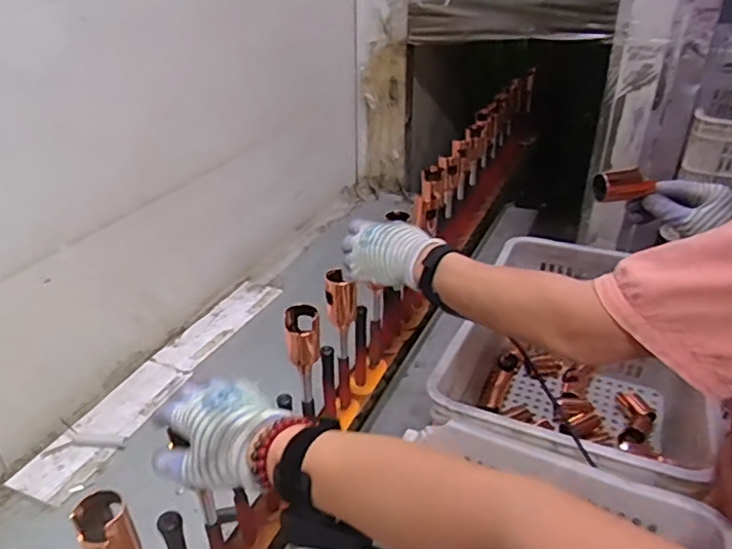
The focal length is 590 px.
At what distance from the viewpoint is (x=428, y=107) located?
2092 millimetres

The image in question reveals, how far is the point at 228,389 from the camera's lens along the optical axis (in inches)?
20.55

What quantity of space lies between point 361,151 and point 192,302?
0.799 m

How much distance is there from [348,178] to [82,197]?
3.228 ft

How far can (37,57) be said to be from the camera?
2.468ft

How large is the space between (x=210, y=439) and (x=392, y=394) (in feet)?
1.732

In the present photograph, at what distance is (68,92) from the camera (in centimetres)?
79.8

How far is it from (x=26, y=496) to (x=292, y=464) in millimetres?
574

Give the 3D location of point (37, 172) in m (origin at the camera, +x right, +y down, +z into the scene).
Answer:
(-0.441, -0.136, 0.774)

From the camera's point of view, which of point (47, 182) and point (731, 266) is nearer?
point (731, 266)

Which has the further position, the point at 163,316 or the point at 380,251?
the point at 163,316

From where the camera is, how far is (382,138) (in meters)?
1.758

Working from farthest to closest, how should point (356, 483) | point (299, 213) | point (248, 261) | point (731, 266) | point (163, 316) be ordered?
point (299, 213) > point (248, 261) > point (163, 316) > point (731, 266) > point (356, 483)

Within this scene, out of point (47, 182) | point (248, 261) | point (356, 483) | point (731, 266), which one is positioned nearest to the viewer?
point (356, 483)

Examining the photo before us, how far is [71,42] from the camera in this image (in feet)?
2.604

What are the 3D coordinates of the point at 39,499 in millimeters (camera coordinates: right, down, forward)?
(-447, 308, 776)

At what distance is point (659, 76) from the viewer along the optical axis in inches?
56.97

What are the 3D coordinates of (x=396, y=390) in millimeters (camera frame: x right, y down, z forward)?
(51, 194, 977)

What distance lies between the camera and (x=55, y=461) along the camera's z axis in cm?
84.0

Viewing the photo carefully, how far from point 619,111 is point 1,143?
1.350 meters

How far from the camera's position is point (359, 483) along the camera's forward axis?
1.233ft

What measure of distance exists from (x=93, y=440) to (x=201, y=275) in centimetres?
42.1

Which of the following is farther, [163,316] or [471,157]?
[471,157]
